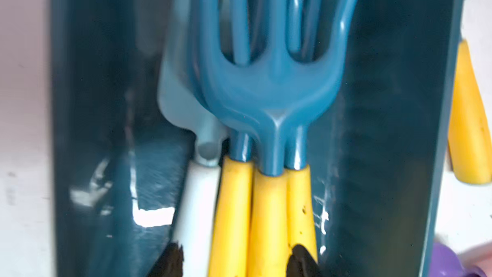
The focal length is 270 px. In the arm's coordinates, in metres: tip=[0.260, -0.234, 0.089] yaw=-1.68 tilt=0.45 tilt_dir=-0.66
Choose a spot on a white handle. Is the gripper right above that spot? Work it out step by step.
White handle: pixel (194, 204)
Going straight down, the gripper lands at: (207, 193)
Gap right in the picture: about -0.007 m
Gap up in the picture: about -0.006 m
Picture right, in the arm's axes = (cos(yaw), sin(yaw)) = (cos(-1.68), sin(-1.68)) = (-0.109, -0.994)
Picture up, in the arm's axes = (-sin(yaw), cos(yaw)) = (0.994, -0.109)
Move = gap right * picture right + gap up * picture up = -0.007 * (-0.109, -0.994) + (-0.006) * (0.994, -0.109) = (-0.005, 0.008) m
New position = tip + move = (0.260, -0.234) + (-0.005, 0.008) = (0.255, -0.226) m
Length of the move = sqrt((-0.005)^2 + 0.008^2) = 0.009 m
Lined up (within 0.02 m)? 0.009 < 0.02, so yes
